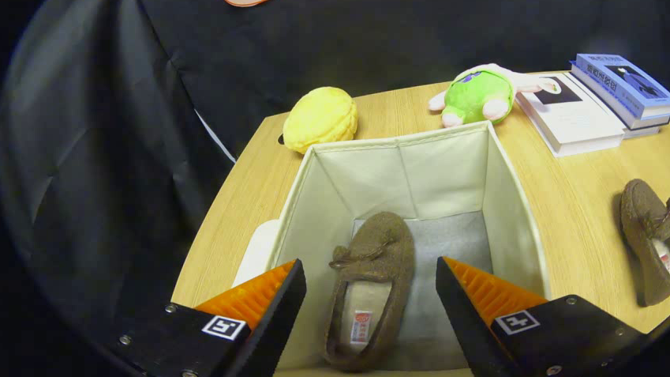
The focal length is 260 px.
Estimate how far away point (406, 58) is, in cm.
67.8
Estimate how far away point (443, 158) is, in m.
0.251
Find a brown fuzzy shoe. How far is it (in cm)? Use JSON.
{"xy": [374, 264], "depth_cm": 27.3}
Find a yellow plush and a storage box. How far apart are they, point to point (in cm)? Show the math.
Yellow plush: pixel (321, 122), depth: about 45.8 cm
Storage box: pixel (430, 175), depth: about 27.1 cm
Offset in the image plane: about 17.9 cm
Depth offset = 45.8 - 27.1 = 18.7 cm
Total distance = sqrt(offset in the image plane^2 + depth offset^2) = sqrt(17.9^2 + 18.7^2) = 25.9 cm
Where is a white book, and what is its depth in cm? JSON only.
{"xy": [574, 120], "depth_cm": 35.5}
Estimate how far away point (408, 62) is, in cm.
68.7
